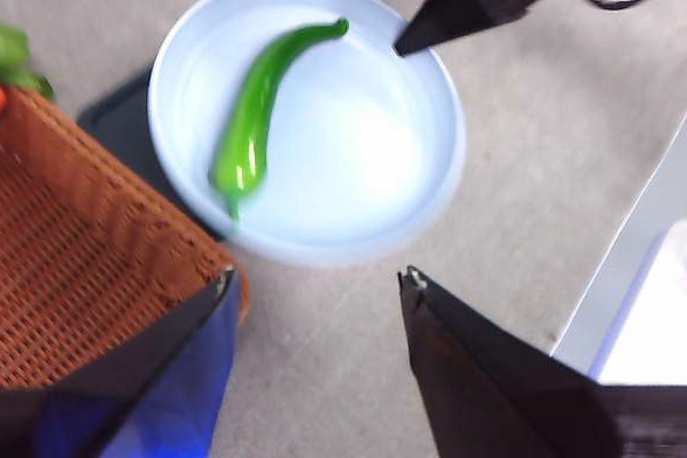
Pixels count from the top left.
Q1. Tell me the sideways distance I'd have to cover to line up with the dark-green pepper at (x=238, y=168).
[1] left 46 millimeters [2] right 46 millimeters
A1. 1

Q2. What's the approach distance from the fingertips to the dark-green pepper at (x=238, y=168)?
[1] 160 millimeters [2] 242 millimeters
A2. 1

Q3. need to line the fingers up with the wicker basket at (x=64, y=254), which way, left or right?
[1] left [2] right
A3. 1

Q4. Along the gripper's axis, how far is the wicker basket at (x=64, y=254) ahead of the jaws?
[1] 97 millimeters [2] 145 millimeters [3] 64 millimeters [4] 217 millimeters
A4. 4

